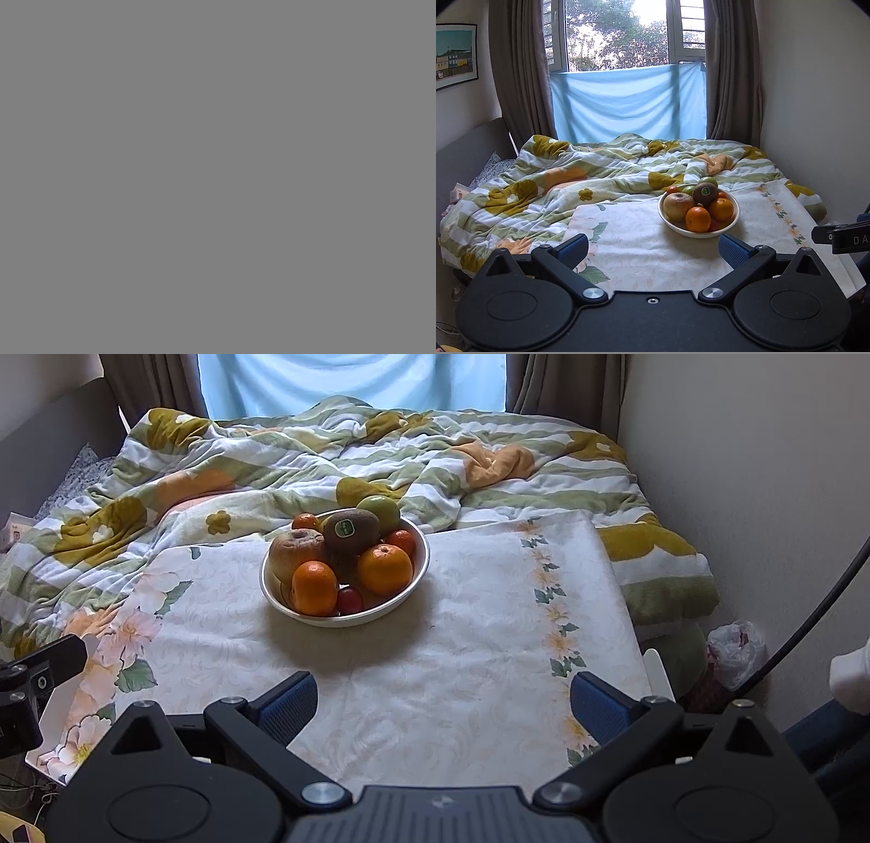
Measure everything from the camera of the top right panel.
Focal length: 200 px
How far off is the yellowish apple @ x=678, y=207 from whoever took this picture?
425 millimetres or so.
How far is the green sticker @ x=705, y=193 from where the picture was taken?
Close to 439 millimetres.
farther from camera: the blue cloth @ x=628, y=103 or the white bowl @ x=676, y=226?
Farther: the blue cloth
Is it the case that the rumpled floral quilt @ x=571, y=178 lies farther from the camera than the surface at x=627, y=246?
yes
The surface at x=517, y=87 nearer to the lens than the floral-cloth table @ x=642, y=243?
no
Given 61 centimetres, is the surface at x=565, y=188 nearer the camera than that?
no
